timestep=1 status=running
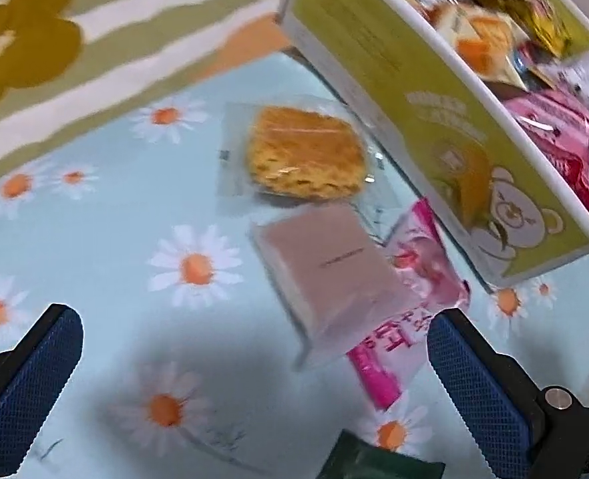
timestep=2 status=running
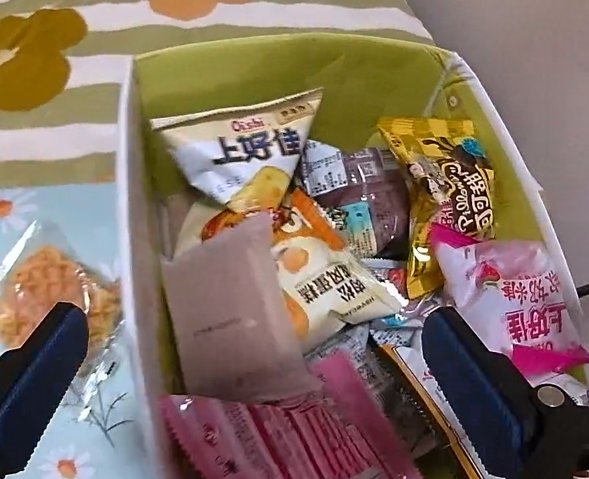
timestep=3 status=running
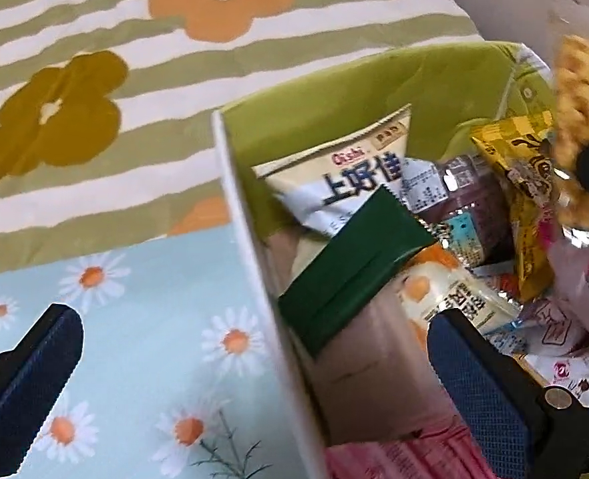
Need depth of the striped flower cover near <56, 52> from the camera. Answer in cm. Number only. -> 69.6
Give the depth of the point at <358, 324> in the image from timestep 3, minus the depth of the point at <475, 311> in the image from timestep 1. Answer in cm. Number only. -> -10.2
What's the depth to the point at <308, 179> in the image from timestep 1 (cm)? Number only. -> 29.4
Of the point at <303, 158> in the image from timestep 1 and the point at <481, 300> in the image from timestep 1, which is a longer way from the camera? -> point at <481, 300> in the image from timestep 1
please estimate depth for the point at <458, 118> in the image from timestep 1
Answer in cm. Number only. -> 26.7
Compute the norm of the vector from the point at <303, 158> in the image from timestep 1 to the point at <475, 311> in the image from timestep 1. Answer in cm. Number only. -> 20.9
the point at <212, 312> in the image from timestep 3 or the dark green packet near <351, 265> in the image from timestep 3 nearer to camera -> dark green packet near <351, 265> in the image from timestep 3
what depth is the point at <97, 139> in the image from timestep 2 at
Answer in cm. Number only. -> 57.1
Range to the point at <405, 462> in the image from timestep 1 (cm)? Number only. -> 28.9
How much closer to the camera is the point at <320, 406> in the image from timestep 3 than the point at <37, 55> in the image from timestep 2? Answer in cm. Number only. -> 34.0
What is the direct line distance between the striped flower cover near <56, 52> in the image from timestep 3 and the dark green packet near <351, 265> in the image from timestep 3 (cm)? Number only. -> 81.1
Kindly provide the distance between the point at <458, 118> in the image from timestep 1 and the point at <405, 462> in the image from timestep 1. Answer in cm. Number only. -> 26.7
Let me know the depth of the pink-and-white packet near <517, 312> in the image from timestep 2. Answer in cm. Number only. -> 22.2
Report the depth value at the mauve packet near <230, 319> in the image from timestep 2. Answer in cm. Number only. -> 24.0
